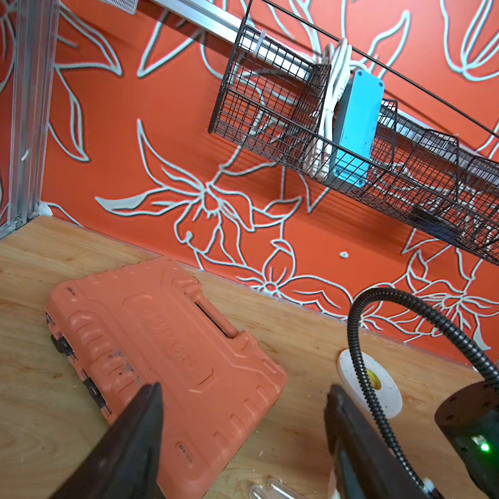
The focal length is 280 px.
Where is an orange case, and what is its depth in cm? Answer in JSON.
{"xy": [144, 329], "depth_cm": 33.5}
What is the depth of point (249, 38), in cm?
40.8
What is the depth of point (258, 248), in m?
0.60
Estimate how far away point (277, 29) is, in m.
0.42
